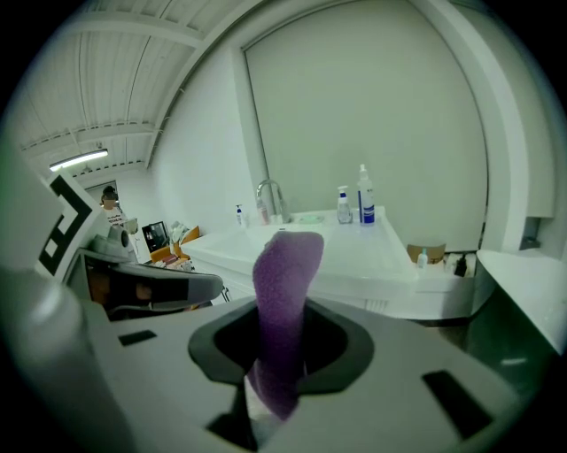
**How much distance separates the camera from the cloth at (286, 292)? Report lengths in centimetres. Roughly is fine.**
The cloth at (286, 292) sits about 8 centimetres away.

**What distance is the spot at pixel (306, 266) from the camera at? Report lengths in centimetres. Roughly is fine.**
Around 9 centimetres.

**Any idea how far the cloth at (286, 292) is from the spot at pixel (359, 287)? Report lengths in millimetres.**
Estimated: 192 millimetres.

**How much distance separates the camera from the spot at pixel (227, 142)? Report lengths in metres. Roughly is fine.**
Around 0.89 metres.

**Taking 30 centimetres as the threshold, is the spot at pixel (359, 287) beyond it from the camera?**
No.

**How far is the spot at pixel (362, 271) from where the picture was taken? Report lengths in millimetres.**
Approximately 220 millimetres.

